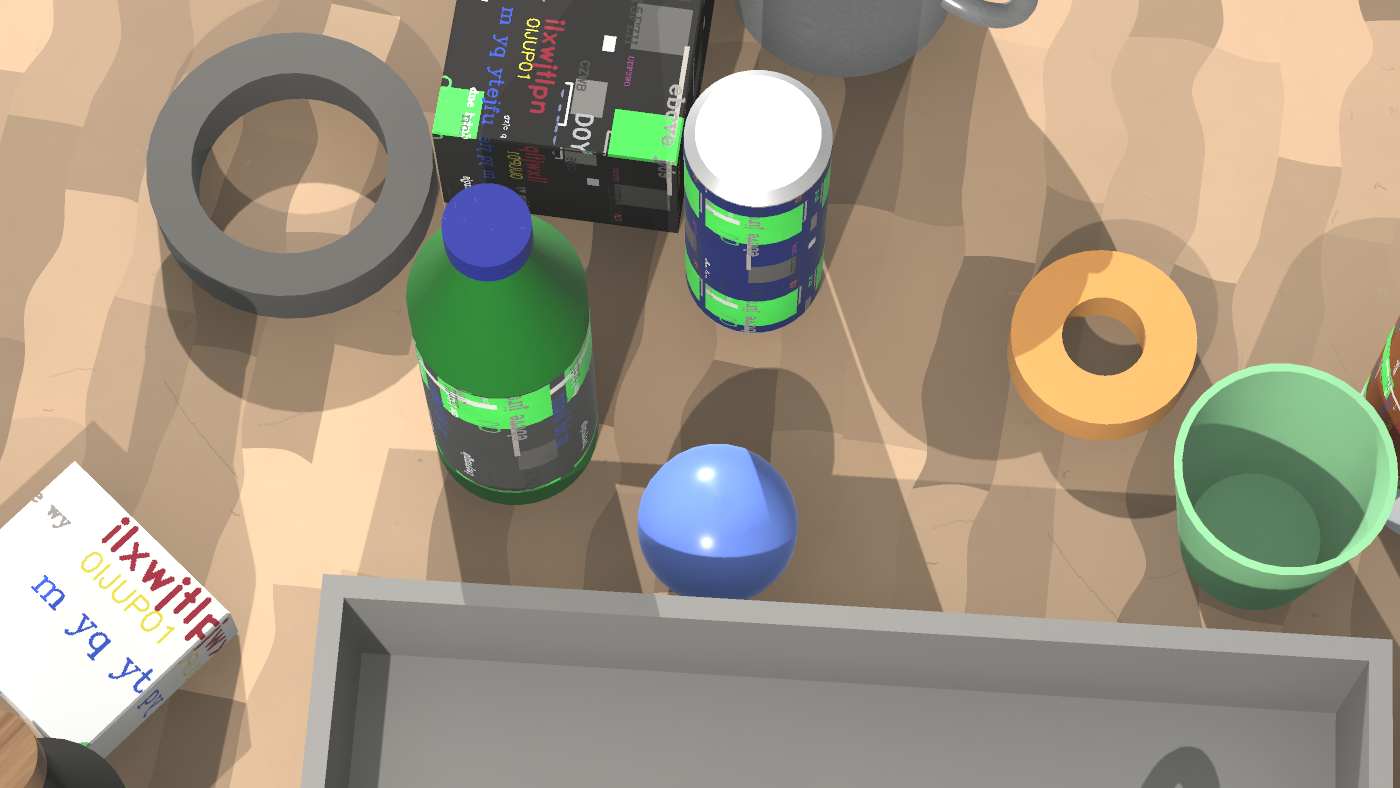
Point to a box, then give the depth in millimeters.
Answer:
(96,616), 1335 millimeters

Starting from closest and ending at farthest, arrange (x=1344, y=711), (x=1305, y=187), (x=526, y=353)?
(x=526, y=353) < (x=1344, y=711) < (x=1305, y=187)

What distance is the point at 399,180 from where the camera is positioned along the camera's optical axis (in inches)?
55.00

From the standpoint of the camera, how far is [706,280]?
1.364 m

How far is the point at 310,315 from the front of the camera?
1.402m

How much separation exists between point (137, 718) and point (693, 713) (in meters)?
0.206

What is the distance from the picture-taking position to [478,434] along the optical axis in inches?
51.37

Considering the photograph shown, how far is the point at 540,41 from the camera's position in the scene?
136.9cm

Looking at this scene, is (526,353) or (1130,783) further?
(1130,783)

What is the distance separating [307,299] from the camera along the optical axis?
138.6 centimetres

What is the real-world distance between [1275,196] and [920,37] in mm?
153

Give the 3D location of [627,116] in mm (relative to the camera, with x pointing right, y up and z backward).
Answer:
(-27, 104, -1358)

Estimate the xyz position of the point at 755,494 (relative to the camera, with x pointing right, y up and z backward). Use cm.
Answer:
(2.0, -3.7, -131.9)

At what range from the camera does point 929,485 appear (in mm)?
1380

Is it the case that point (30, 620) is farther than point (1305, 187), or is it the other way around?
point (1305, 187)

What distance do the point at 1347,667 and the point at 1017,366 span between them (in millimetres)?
177

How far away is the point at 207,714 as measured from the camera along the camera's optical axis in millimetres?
1350

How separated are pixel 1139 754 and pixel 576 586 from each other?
0.219 metres
